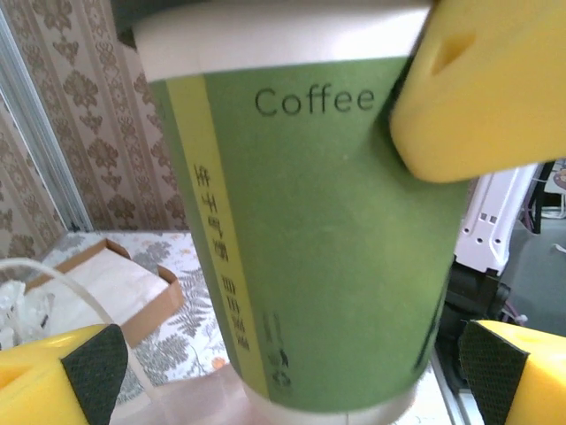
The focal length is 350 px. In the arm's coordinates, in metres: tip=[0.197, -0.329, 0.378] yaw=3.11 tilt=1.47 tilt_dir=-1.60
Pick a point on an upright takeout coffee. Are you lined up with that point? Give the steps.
Upright takeout coffee: pixel (309, 248)
Spot straight below the gripper: (292, 339)
Offset right in the picture: about 0.005 m
Offset up in the picture: about -0.007 m (as if seen from straight overhead; perspective puts the point's pixel above the landing spot)
Picture right, in the arm's axes = (cos(yaw), sin(yaw)) = (cos(3.11), sin(3.11)) = (-1.000, 0.032)
Picture up, in the arm's axes = (-sin(yaw), cos(yaw)) = (-0.032, -1.000)
Move = offset right * picture right + offset up * picture up = 0.005 * (-1.000, 0.032) + (-0.007) * (-0.032, -1.000) = (-0.005, 0.007) m
Target = tip + move = (0.197, -0.329) + (-0.005, 0.007) = (0.192, -0.322) m
Distance to move = sqrt((-0.005)^2 + 0.007^2) = 0.009 m
Lined up (within 0.02 m)? 0.009 < 0.02, so yes
